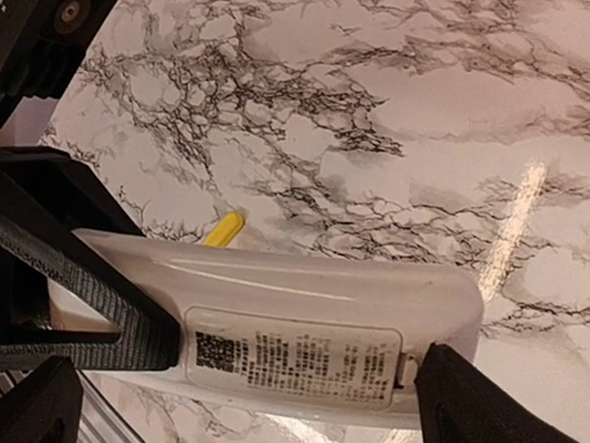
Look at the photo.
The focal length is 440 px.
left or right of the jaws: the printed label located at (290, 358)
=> right
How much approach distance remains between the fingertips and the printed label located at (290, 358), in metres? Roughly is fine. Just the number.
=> 0.01
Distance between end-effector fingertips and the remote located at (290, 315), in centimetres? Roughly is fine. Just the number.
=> 2
